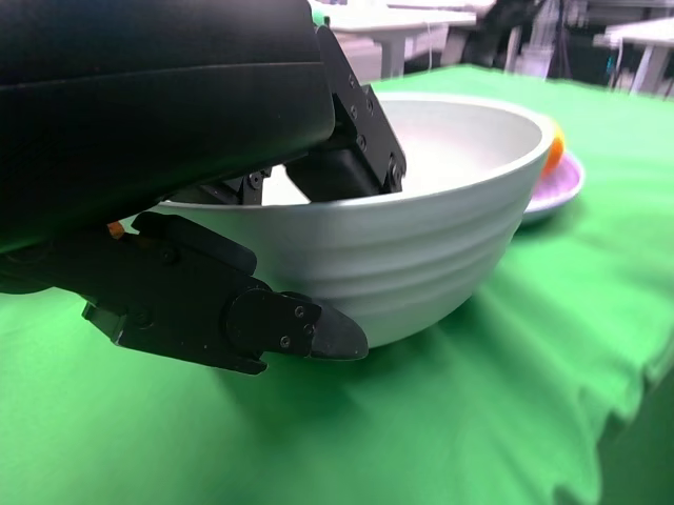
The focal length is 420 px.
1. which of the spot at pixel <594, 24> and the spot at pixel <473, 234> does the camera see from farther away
spot at pixel <594, 24>
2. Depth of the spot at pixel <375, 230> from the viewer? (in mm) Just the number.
137
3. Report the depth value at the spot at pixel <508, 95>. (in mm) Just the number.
637
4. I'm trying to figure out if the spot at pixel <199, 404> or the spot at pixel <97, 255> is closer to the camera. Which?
spot at pixel <97, 255>
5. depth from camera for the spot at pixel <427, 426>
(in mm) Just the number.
181
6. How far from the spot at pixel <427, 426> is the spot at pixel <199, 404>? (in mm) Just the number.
104
